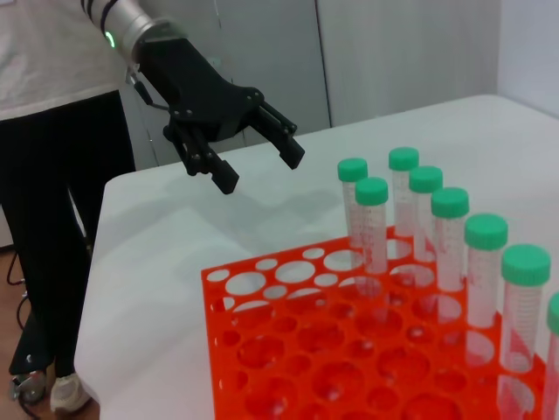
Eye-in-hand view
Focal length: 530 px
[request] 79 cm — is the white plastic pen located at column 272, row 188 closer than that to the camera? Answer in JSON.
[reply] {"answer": null}
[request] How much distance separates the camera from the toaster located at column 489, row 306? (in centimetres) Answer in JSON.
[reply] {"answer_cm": null}
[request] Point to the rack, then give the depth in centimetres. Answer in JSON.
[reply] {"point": [263, 351], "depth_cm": 31.8}
